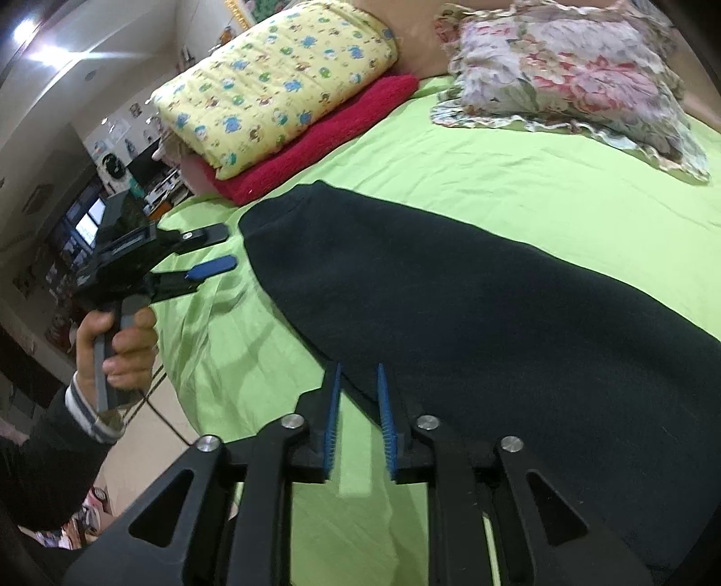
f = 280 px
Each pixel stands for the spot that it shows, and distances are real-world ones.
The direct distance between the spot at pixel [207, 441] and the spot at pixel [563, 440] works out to 154 mm.
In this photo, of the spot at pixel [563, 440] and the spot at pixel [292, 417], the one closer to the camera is the spot at pixel [292, 417].
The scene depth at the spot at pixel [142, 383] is 202 mm.
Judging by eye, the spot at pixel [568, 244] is 172 mm from the camera.
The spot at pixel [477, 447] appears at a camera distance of 68 mm.
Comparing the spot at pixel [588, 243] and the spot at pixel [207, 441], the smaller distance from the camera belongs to the spot at pixel [207, 441].
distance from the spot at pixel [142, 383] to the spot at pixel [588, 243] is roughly 420 mm
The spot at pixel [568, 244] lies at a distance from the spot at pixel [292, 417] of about 224 mm.
